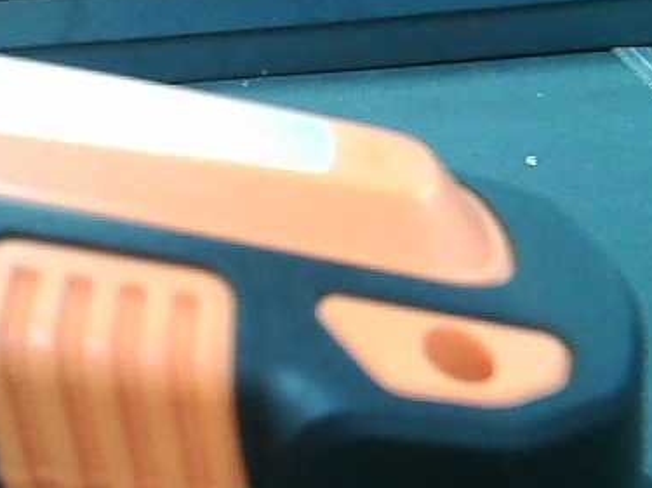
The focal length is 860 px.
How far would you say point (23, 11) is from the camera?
0.750 metres

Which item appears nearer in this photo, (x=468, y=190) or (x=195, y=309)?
(x=195, y=309)

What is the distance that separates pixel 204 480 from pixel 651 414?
307 millimetres

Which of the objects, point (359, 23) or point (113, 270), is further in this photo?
point (359, 23)

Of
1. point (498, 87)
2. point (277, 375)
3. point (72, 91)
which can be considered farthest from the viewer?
point (498, 87)

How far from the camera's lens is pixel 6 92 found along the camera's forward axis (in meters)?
0.084

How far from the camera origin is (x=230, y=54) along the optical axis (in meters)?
0.783

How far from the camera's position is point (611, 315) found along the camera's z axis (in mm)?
73

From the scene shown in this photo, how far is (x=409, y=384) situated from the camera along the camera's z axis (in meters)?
0.063

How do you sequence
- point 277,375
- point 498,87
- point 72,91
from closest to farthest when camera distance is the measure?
point 277,375, point 72,91, point 498,87

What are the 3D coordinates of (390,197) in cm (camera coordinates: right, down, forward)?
(0.6, -0.4, 7.9)

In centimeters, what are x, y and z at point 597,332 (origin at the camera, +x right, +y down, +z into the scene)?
(2.2, 0.7, 7.1)

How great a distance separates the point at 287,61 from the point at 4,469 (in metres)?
0.740

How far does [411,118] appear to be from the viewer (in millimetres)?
674

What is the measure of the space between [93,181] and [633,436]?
0.048m

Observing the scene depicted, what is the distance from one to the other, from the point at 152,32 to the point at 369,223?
742 millimetres

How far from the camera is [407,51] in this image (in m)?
0.787

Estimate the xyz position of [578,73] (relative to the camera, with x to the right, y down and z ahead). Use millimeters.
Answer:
(209, -142, 735)

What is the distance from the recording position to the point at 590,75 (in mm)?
728

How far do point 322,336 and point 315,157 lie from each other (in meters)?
0.024

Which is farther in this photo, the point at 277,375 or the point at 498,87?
the point at 498,87

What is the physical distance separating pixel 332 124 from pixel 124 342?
0.041 meters

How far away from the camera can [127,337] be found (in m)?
0.063
